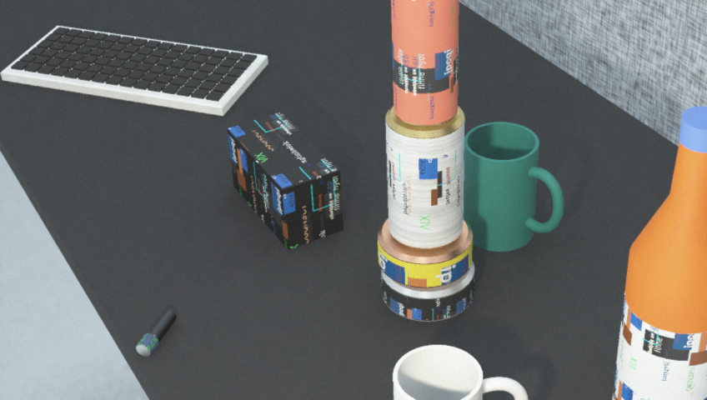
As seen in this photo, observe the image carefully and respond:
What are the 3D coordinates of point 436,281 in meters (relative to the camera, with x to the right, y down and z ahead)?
(0.073, 0.071, 1.047)

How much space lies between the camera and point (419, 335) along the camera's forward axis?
1058mm

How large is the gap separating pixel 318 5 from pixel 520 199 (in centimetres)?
59.0

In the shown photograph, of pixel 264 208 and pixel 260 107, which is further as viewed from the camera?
pixel 260 107

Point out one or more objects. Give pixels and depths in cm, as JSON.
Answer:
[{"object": "can", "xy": [425, 182], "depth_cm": 99.8}, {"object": "mug", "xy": [505, 187], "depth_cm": 110.8}]

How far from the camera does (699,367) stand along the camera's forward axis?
0.843 metres

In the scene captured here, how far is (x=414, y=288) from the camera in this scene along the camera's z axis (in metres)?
1.056

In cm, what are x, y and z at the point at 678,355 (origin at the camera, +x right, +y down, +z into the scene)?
(22.7, 10.9, 83.6)

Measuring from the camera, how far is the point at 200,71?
4.720 feet

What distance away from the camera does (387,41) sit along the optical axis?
4.972ft

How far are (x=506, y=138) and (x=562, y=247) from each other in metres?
0.118

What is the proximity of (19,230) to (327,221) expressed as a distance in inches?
55.62

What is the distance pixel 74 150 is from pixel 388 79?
37.9 cm

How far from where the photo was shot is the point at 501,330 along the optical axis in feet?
3.473

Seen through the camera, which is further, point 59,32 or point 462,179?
point 59,32

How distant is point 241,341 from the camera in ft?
3.482

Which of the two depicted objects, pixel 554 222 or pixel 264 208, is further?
pixel 264 208

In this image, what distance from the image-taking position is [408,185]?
1.005m
